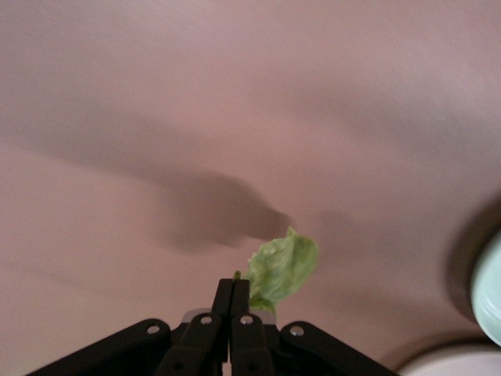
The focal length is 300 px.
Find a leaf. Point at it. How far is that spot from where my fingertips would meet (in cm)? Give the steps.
Where the fingertips would meet: at (233, 306), depth ≈ 16.4 cm
Leaf: at (282, 269), depth ≈ 18.0 cm
Ahead = object depth - fingertip depth = 18.0 - 16.4 = 1.6 cm
Right of the fingertips ≈ 2.8 cm
Down from the fingertips ≈ -1.6 cm
Total distance = √(ahead² + right² + down²) = √(1.6² + 2.8² + (-1.6)²) = 3.6 cm
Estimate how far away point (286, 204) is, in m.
0.275
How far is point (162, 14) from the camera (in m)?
0.217
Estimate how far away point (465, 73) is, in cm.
21.9
